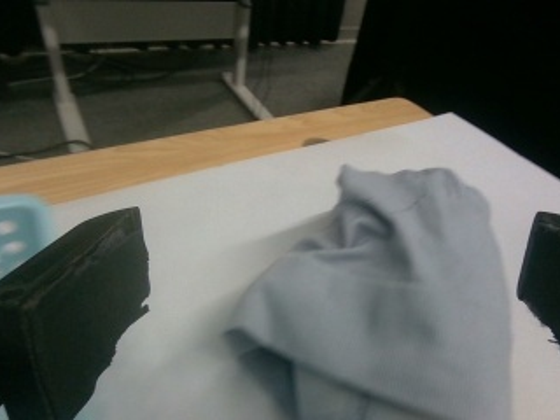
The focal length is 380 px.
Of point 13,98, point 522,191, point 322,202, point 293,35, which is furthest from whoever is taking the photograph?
point 293,35

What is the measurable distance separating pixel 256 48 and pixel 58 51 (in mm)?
1168

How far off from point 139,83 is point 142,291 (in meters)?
1.89

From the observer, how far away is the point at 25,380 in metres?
0.06

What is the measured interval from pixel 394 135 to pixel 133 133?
1.21 meters

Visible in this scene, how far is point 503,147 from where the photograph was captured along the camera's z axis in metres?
0.53

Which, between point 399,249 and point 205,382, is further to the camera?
point 205,382

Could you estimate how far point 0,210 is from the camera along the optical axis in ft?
0.69

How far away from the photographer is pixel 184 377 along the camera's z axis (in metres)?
0.24

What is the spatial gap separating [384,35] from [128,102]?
1.07 m

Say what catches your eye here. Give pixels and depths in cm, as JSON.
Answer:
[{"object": "cloth", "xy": [391, 289], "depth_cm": 19.0}]

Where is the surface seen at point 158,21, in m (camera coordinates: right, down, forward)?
(-0.503, -0.781, 1.595)

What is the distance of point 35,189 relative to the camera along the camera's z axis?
36.6cm

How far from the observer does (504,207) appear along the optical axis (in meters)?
0.42

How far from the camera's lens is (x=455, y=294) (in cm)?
18.3

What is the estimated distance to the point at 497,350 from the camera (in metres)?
0.18

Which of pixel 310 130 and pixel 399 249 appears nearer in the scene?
pixel 399 249

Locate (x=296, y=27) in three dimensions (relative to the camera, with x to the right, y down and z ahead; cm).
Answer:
(10.5, -113.3, 234.5)
